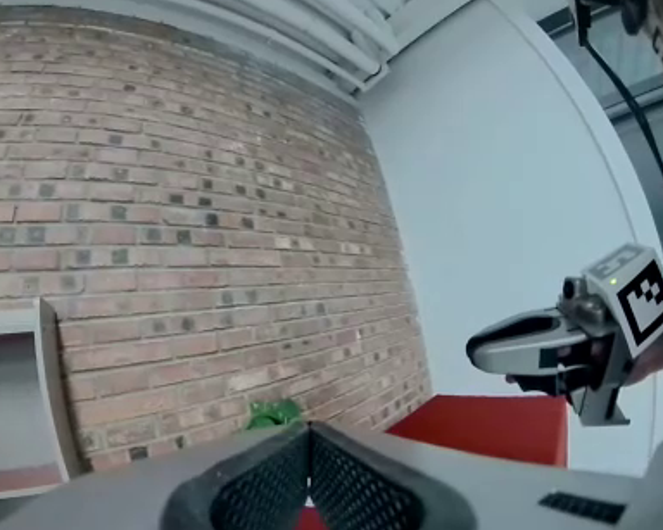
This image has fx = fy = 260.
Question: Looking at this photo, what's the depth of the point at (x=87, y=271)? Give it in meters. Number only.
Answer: 0.448

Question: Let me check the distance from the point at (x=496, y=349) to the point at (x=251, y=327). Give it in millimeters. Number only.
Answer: 633

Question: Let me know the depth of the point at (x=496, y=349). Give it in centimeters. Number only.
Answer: 20.9

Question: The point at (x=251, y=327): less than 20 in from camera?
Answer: No.

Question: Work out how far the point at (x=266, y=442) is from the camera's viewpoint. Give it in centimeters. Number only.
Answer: 8.2

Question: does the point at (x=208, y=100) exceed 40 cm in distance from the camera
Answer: Yes.

